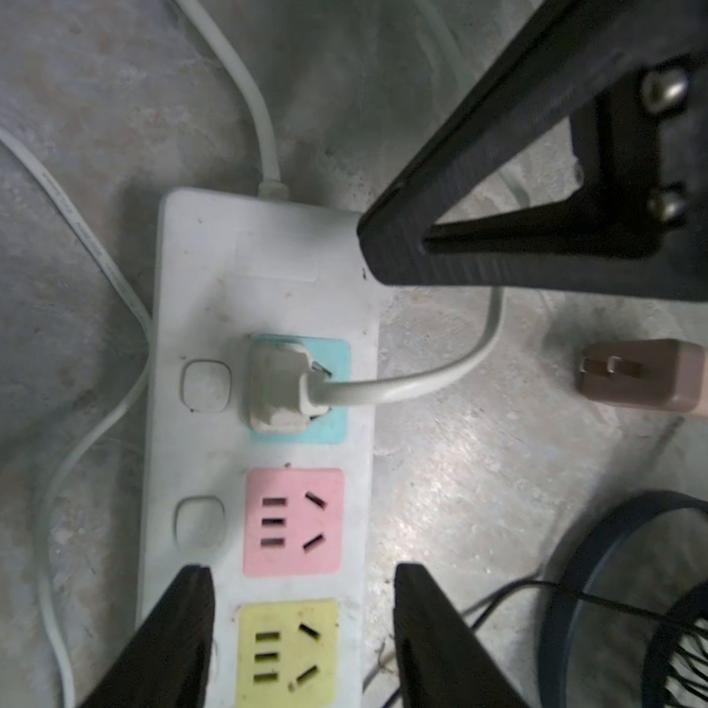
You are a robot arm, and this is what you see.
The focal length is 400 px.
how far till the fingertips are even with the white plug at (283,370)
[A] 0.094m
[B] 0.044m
B
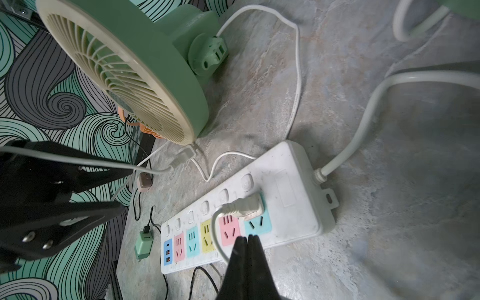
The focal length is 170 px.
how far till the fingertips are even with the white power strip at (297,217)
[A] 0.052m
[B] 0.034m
B
